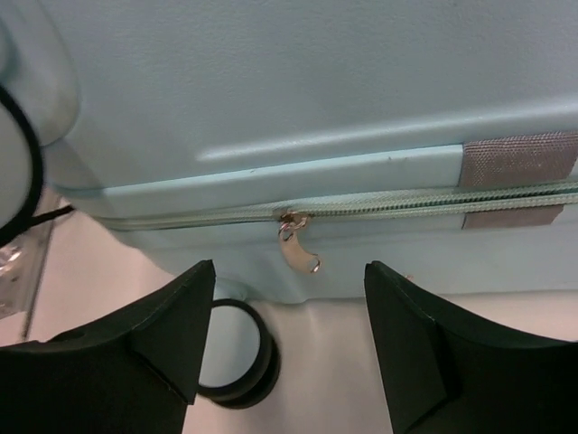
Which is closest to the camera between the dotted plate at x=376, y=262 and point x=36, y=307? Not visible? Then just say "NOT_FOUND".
NOT_FOUND
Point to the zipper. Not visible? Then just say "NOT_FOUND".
x=406, y=203
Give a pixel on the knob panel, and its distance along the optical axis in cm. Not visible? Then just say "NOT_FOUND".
NOT_FOUND
